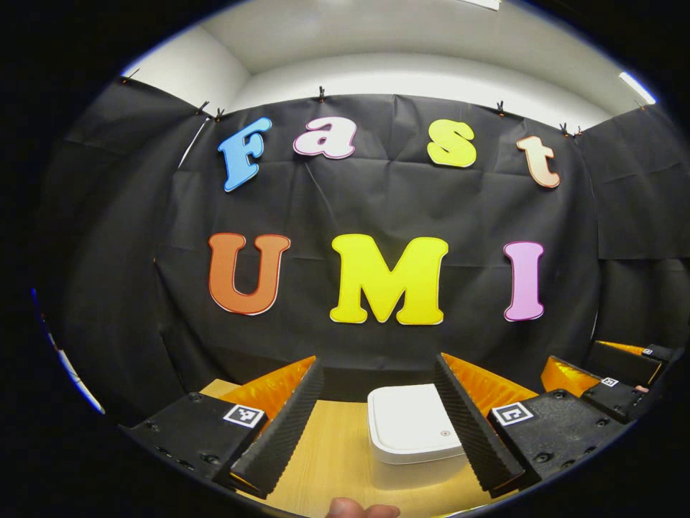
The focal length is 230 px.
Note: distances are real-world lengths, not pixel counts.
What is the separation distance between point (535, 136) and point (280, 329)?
51.22 inches

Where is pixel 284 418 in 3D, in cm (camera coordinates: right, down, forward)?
(-2.8, 7.2, 7.0)

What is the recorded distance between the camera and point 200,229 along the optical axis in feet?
2.13

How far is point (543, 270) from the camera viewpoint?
541mm

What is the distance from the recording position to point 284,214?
65.3cm

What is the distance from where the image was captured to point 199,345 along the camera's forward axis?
2.034 ft

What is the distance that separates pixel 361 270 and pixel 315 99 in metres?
0.74

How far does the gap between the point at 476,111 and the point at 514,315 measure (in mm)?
892

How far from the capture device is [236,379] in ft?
2.02

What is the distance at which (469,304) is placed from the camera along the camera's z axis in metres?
0.60

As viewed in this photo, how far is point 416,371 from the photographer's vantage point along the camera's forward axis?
602mm

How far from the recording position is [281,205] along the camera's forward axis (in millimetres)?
656

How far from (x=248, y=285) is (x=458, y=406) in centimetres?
65.6

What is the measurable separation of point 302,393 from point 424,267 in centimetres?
57.4

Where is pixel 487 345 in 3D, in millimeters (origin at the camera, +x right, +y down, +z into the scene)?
(441, 316, 576)

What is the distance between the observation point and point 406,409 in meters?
0.28

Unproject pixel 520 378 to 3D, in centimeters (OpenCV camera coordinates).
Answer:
(56.0, 45.6, 49.7)

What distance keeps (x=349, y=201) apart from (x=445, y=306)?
447 millimetres
